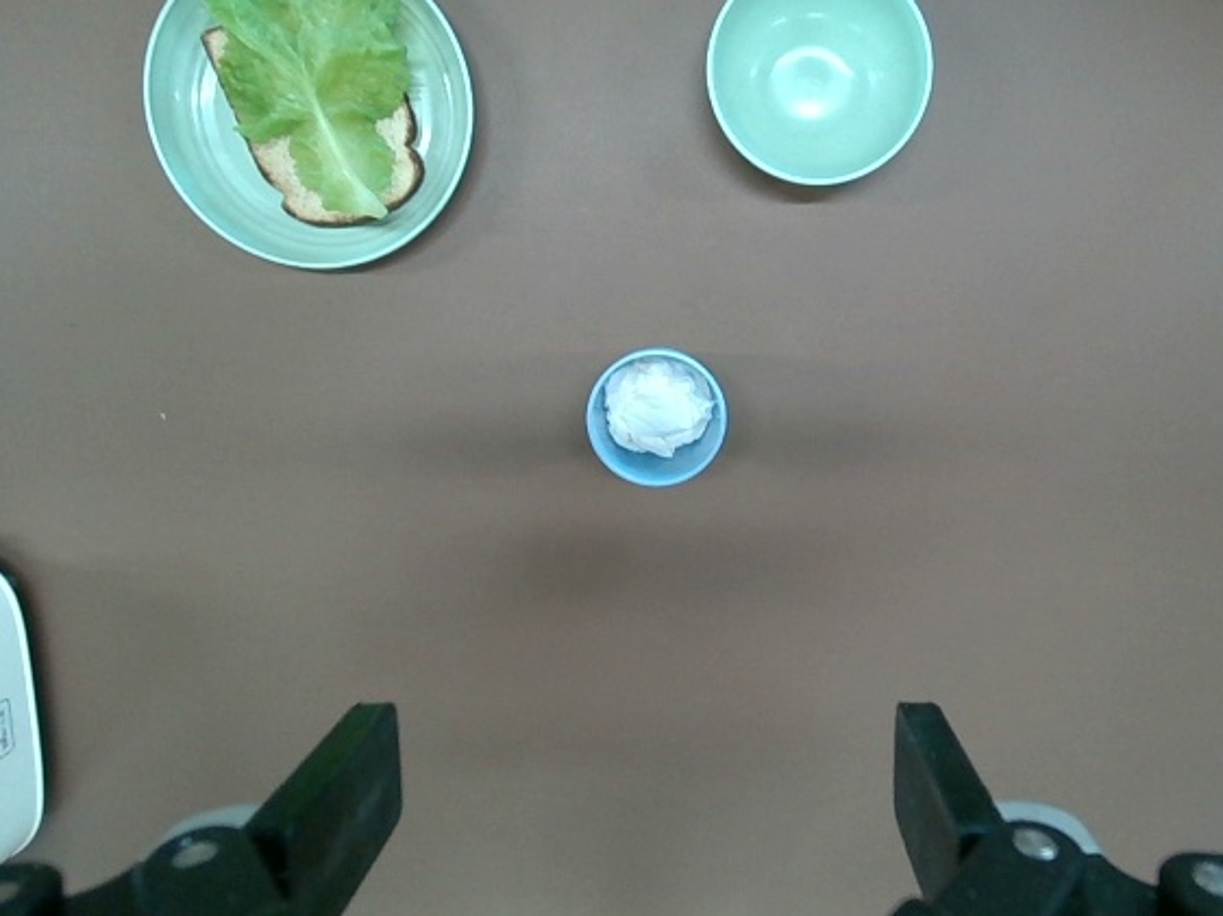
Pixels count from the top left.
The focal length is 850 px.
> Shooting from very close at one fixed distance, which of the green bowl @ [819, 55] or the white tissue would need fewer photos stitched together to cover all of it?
the white tissue
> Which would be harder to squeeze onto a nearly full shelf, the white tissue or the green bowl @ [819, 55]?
the green bowl
